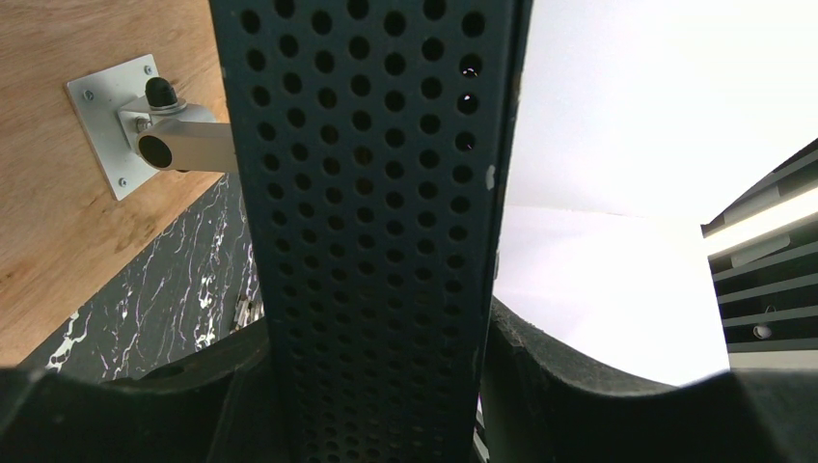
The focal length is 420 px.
- How far laterally do the gripper fingers have to travel to be aligned with the silver metal bracket at 103,91? (Unit: meters)
= 0.235 left
- How far does the hand have to reach forward to get level with the silver metal bracket at 103,91? (Unit: meters)
= 0.217
